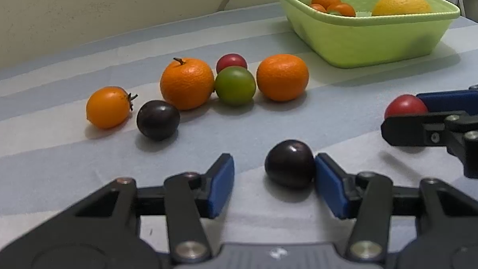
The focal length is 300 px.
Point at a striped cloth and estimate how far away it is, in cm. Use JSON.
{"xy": [26, 150], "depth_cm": 17.3}
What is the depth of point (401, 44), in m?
0.260
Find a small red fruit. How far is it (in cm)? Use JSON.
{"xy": [230, 60], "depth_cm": 24.1}
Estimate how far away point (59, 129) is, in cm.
19.6
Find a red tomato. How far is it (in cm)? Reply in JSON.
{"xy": [406, 105], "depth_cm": 18.0}
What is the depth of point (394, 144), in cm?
16.9
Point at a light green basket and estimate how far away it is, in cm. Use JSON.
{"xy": [365, 40], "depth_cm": 24.3}
